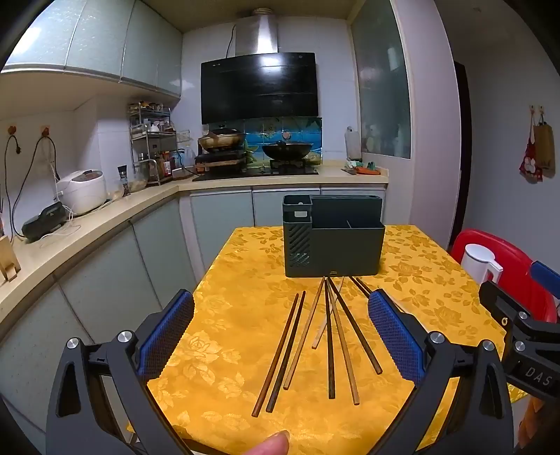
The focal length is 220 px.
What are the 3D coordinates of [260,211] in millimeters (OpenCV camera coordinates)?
(-106, -115, 1183)

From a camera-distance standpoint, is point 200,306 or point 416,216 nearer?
point 200,306

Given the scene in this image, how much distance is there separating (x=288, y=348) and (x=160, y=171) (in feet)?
4.610

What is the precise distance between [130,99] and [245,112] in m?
0.842

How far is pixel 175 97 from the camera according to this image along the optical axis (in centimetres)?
130.2

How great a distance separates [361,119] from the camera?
1.415 meters

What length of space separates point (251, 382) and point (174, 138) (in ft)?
5.905

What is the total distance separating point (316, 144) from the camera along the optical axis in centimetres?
154.8

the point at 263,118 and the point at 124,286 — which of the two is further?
the point at 263,118

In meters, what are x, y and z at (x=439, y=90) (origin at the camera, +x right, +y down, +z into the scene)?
(0.745, -0.662, 0.629)

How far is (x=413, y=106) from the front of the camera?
69.1 cm

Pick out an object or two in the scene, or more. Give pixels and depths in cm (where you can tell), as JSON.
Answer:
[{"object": "rice cooker", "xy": [82, 190]}, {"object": "yellow flowered tablecloth", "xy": [238, 315], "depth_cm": 36.0}, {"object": "dark grey utensil holder", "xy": [333, 238], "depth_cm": 41.9}, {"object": "white kettle", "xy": [481, 263]}]

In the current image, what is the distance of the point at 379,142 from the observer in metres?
1.161

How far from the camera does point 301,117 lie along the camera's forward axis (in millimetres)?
1470

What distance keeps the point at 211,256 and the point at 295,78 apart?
4.410ft

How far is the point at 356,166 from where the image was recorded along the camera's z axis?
4.736 ft

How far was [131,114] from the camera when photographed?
1.011 meters

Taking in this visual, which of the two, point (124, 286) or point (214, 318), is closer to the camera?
point (214, 318)
